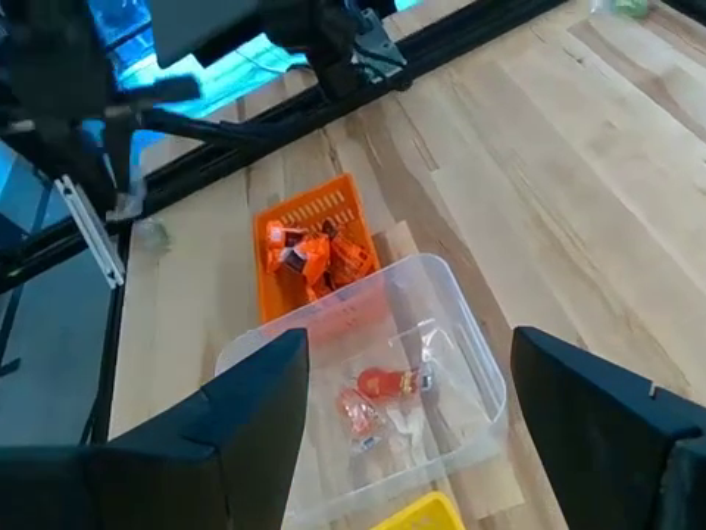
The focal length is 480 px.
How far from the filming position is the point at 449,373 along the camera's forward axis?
378mm

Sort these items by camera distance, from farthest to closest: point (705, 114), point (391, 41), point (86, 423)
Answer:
point (391, 41)
point (86, 423)
point (705, 114)

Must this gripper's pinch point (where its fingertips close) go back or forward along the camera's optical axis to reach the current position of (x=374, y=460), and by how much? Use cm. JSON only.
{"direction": "forward", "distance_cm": 25.5}

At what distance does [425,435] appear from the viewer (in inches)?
14.11

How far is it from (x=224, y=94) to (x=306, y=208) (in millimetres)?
418

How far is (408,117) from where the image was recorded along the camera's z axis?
0.58 meters

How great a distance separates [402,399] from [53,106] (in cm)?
35.1

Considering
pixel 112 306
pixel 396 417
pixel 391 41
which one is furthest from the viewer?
pixel 391 41

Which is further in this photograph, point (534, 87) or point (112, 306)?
point (112, 306)

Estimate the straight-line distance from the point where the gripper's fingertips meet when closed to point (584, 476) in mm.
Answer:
42

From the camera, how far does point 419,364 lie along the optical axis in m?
0.39

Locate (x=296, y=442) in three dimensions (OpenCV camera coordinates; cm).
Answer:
(-1.1, 3.4, 9.2)

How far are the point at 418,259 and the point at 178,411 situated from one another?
295 mm

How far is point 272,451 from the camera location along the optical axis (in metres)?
0.08

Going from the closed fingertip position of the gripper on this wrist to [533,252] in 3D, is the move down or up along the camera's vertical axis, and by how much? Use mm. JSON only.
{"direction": "up", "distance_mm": 30}

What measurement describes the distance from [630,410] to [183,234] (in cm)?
62.3

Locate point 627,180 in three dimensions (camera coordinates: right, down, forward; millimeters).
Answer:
(242, -75, 410)

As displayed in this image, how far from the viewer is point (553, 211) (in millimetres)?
423

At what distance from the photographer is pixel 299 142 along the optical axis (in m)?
0.65

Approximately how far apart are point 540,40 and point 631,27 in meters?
0.10

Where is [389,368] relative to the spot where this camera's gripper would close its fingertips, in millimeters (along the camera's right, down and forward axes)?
(15, 68, 293)

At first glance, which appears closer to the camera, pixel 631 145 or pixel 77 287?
pixel 631 145

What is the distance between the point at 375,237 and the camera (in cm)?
49.1

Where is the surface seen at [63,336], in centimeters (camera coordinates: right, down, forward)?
(-121.0, 29.9, 205.1)

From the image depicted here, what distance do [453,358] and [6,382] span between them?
7.463ft

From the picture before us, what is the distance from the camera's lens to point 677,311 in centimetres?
33.3

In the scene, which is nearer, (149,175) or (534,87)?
(534,87)
